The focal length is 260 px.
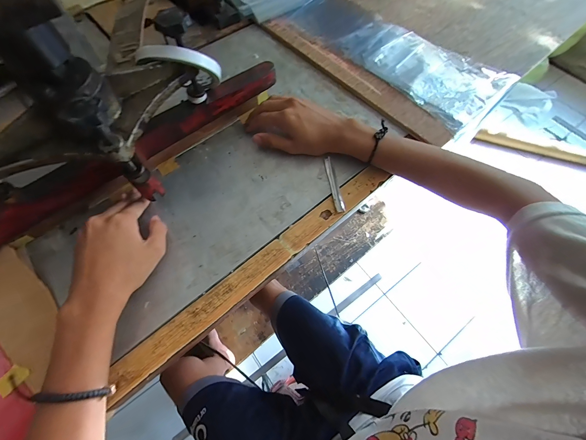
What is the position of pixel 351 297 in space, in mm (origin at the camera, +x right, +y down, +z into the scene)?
(257, 342, 1157)

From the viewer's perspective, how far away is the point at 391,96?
17.02 inches

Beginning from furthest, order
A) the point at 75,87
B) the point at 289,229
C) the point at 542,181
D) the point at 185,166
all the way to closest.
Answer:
the point at 542,181
the point at 185,166
the point at 289,229
the point at 75,87

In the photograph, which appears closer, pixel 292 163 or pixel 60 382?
pixel 60 382

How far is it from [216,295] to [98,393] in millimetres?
131

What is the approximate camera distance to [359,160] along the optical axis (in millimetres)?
374

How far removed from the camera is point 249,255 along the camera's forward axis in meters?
0.33

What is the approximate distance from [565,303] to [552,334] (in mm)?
40

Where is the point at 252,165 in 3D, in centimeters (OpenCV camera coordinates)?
(-6.0, -8.1, 38.9)

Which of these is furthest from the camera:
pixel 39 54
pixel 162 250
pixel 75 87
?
pixel 162 250

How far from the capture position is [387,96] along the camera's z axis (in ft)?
1.42

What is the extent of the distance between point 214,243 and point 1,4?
0.26 metres

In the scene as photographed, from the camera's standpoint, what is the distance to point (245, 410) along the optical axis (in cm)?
49.9

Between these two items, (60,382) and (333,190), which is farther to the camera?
(333,190)

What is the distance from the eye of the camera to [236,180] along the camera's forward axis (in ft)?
1.25

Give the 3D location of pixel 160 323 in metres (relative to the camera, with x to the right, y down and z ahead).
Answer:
(-0.151, 0.118, 0.300)

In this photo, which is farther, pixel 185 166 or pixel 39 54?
pixel 185 166

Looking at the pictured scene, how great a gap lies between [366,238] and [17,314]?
3.776 ft

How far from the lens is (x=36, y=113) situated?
9.54 inches

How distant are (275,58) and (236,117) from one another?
0.16 meters

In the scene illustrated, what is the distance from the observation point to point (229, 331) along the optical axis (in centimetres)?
106.6

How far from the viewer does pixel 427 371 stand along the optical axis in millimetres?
1019

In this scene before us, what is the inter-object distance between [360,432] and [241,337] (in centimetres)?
79.2
